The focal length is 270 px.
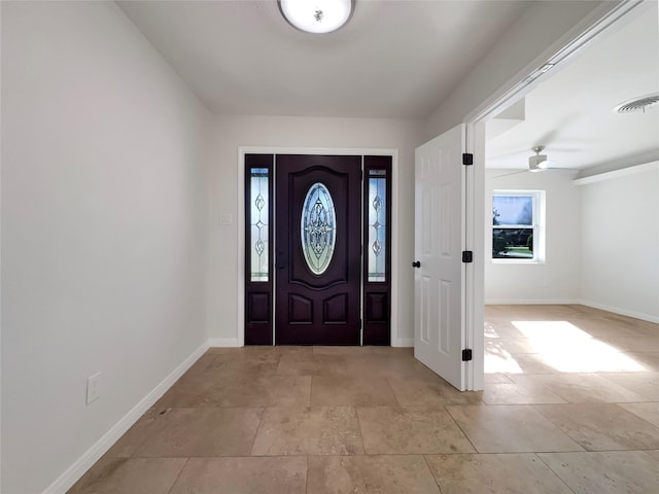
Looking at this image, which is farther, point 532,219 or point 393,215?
point 532,219

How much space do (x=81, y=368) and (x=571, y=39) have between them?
2.83 m

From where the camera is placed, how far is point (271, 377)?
88.6 inches

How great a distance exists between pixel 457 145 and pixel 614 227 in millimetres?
4502

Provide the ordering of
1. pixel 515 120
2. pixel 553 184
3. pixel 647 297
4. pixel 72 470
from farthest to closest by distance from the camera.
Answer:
pixel 553 184
pixel 647 297
pixel 515 120
pixel 72 470

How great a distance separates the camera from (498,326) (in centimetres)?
365

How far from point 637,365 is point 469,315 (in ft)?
6.35

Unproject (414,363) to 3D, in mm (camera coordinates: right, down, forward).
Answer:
(812, 1117, 2539)

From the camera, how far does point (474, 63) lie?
1.99 metres

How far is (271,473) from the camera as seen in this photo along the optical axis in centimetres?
130

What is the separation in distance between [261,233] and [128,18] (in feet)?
6.13

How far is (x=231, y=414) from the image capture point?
1.76 meters

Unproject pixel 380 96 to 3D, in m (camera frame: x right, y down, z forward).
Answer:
(0.47, -1.39, 2.45)

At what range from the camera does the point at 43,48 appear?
1.12 meters

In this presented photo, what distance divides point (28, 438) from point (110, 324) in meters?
0.54

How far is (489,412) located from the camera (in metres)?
1.80

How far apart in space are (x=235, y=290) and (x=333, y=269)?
1.09 metres

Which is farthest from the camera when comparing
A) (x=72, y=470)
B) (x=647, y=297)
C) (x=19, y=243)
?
(x=647, y=297)

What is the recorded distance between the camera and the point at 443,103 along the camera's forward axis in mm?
2553

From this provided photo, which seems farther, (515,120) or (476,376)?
(515,120)

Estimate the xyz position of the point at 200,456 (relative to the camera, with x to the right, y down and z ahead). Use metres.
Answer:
(-0.69, 1.11, 1.41)

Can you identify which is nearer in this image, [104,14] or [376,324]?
[104,14]

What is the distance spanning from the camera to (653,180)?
4.00 m
